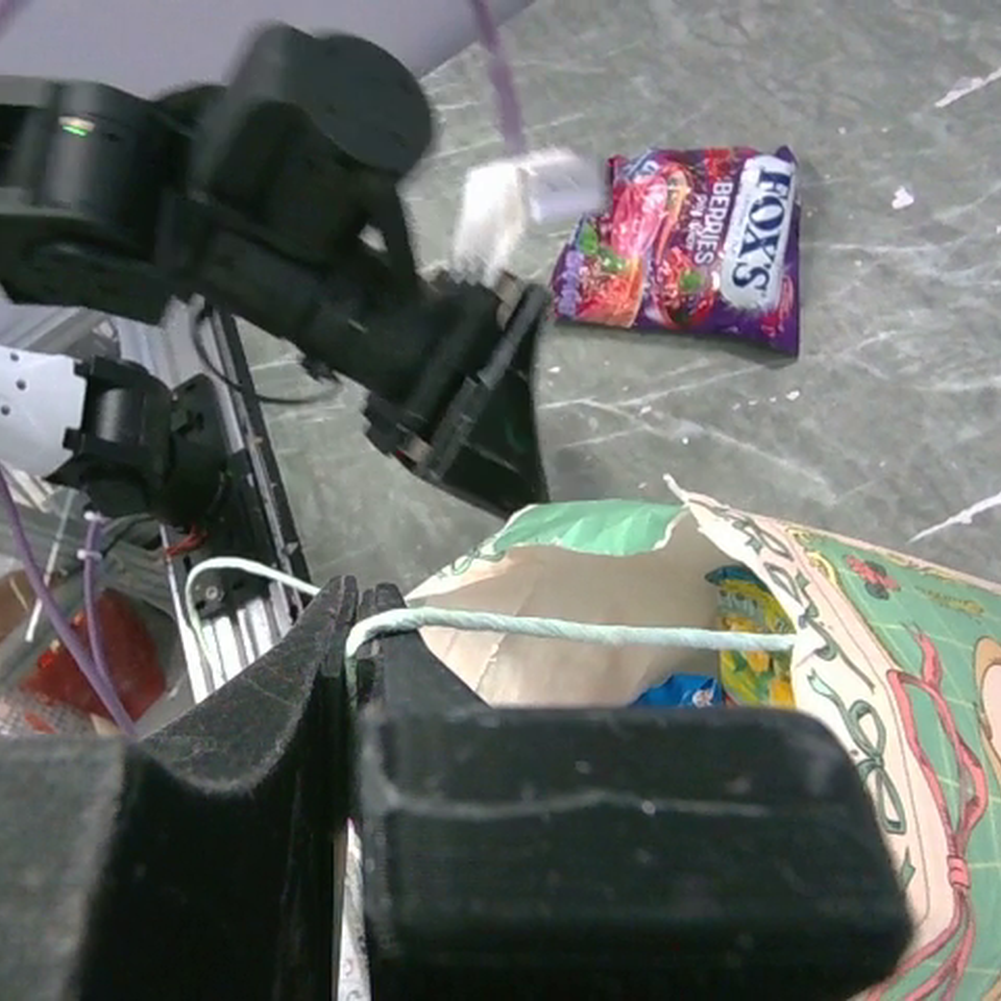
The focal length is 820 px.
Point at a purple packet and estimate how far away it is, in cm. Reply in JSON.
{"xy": [693, 251], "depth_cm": 48.5}
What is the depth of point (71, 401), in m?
0.484
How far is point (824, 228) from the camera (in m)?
0.491
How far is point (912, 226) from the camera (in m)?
0.469
